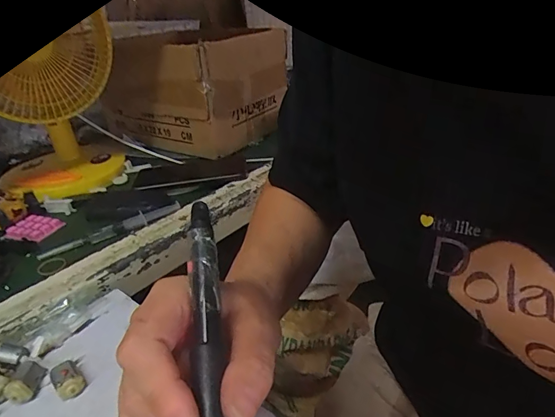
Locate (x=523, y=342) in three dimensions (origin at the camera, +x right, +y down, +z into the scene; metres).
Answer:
(0.131, 0.071, 0.215)

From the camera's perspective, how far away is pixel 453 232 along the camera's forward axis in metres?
0.23

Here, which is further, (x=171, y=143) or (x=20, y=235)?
(x=171, y=143)

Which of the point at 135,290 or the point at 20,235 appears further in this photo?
the point at 20,235

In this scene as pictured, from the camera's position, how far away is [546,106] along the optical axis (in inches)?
7.66

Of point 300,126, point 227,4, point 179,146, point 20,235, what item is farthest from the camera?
point 227,4

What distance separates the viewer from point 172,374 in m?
0.17

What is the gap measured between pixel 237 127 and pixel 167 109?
0.396ft

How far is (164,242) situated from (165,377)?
32.0cm

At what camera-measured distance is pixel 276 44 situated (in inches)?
28.48

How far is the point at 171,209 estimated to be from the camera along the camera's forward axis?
1.741 feet

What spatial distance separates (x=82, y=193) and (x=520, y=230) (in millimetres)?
595

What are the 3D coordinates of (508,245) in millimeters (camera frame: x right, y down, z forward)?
(115, 18, 202)

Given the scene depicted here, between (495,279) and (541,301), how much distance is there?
0.02 m

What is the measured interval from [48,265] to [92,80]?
291mm

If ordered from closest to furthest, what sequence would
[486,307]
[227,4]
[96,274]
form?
[486,307] → [96,274] → [227,4]

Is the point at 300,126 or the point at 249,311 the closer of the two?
the point at 249,311

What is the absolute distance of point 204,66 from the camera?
0.61m

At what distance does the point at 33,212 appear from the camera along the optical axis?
1.827 ft

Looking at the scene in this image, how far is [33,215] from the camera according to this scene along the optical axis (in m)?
0.55

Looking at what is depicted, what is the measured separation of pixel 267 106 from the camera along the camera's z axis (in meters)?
0.76

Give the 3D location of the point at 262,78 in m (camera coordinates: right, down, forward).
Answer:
(-0.028, -0.231, 0.719)

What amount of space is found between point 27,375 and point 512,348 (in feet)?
1.12
